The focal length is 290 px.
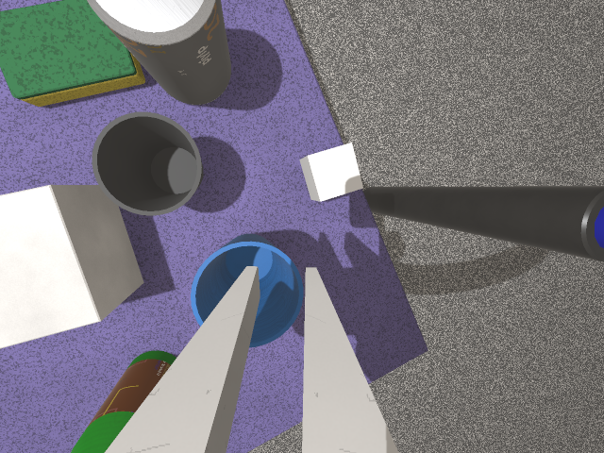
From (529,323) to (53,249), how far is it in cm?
154.6

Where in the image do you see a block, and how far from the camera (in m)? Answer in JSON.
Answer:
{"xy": [331, 173], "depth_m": 0.254}

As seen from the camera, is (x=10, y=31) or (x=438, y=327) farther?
(x=438, y=327)

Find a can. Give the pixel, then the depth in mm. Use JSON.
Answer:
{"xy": [174, 43], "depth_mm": 154}

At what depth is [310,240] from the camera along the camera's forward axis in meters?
0.301

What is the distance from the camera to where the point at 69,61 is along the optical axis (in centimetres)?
22.3

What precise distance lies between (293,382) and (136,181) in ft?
0.834

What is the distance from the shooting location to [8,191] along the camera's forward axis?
250 millimetres

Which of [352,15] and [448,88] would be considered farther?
[448,88]

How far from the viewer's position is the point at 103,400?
0.287 meters

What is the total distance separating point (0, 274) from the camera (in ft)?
0.603

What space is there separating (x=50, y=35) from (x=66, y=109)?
55 mm

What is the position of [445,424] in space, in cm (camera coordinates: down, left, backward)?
(81.0, -59.0, -120.3)

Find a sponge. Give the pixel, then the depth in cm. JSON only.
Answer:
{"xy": [62, 54], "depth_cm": 22.1}

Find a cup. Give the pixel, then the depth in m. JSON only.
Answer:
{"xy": [146, 163], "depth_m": 0.255}

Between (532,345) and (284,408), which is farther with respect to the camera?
(532,345)

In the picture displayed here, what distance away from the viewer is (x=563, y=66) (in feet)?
3.537

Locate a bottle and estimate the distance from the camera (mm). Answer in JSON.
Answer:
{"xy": [124, 401], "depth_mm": 220}

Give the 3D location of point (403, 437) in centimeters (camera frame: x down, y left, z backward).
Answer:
(84.5, -40.6, -117.5)

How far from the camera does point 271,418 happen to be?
32.1 centimetres

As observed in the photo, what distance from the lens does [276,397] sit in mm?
319

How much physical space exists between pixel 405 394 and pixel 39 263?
1286 millimetres
